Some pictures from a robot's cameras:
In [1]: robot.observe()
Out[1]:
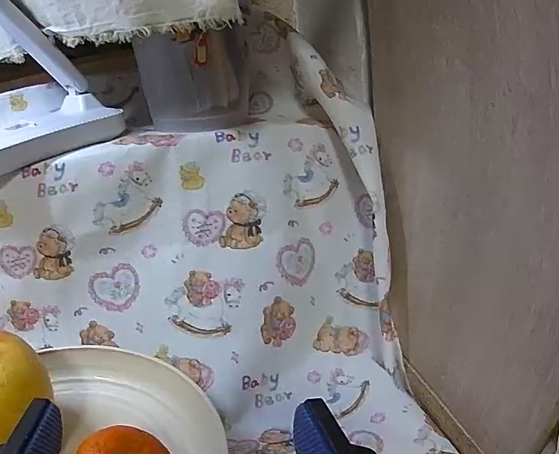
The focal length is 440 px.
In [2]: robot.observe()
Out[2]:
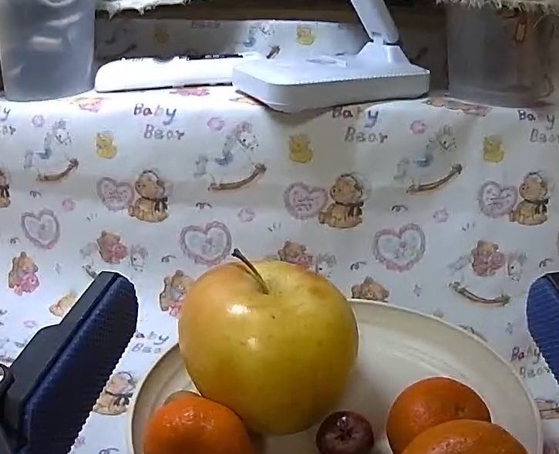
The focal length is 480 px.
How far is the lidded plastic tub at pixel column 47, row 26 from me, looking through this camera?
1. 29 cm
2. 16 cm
1. 29 cm
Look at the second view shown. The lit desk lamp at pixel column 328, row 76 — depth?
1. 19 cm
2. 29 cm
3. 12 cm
2. 29 cm
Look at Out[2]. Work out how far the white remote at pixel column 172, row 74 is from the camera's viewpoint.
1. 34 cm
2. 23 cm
1. 34 cm
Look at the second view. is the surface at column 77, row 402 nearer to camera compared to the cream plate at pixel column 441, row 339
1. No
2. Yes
2. Yes
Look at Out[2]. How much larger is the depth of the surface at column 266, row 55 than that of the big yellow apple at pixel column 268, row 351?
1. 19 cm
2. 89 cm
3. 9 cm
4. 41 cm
1. 19 cm
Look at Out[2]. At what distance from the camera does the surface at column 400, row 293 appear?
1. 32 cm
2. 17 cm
1. 32 cm
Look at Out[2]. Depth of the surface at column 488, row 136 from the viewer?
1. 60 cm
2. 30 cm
2. 30 cm
